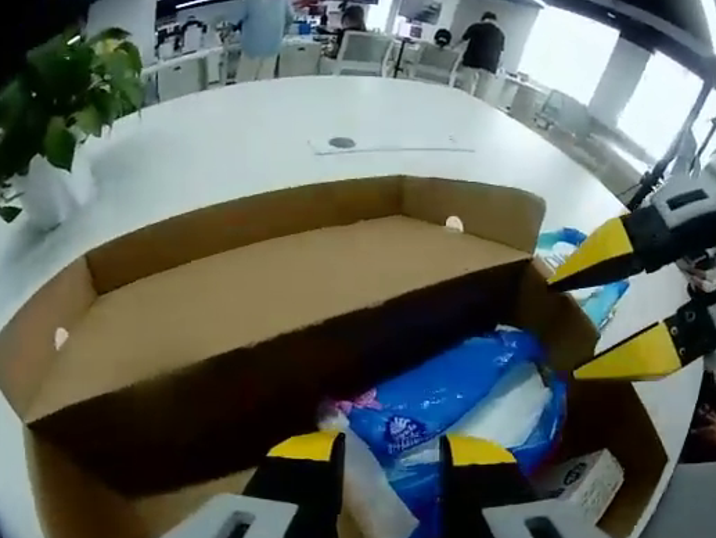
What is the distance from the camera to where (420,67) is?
2.431 meters

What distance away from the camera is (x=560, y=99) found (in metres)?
2.758

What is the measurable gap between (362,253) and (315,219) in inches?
3.38

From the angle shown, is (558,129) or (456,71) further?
(456,71)

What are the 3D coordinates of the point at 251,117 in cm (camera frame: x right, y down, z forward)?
(-21.1, -29.3, 48.1)

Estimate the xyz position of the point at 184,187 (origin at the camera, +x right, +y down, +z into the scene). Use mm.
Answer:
(-218, -105, 310)

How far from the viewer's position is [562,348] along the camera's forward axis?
0.130 metres

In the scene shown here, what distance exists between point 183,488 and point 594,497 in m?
0.226

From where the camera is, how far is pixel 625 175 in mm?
1272

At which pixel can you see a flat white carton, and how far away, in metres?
[576, 470], 0.095 metres

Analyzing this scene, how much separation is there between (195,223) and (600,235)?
0.847 feet

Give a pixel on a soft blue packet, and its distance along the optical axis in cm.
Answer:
[466,405], 12.1 cm

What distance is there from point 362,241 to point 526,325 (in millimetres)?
119

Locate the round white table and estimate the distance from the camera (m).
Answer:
[256,146], 0.389 m

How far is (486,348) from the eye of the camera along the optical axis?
0.490 feet

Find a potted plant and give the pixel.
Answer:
(46, 118)

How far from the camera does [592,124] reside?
253.4 cm

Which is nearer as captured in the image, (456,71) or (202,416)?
(202,416)

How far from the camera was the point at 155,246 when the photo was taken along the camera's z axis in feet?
0.625

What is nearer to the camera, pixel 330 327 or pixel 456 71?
pixel 330 327

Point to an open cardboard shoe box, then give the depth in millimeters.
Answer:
(256, 300), 126 millimeters

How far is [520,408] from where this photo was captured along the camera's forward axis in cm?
11.7
